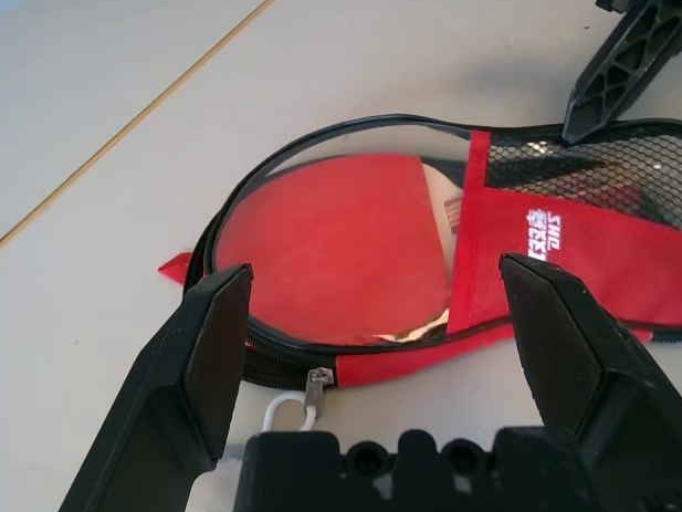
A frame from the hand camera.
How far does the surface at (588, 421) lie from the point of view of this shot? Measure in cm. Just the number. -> 8.1
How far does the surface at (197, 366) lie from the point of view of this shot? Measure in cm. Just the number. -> 8.6
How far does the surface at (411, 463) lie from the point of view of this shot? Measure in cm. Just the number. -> 6.0
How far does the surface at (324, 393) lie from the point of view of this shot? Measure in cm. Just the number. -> 21.9
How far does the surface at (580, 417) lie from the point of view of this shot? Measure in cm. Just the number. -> 8.2
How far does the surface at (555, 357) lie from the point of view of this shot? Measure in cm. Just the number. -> 9.4
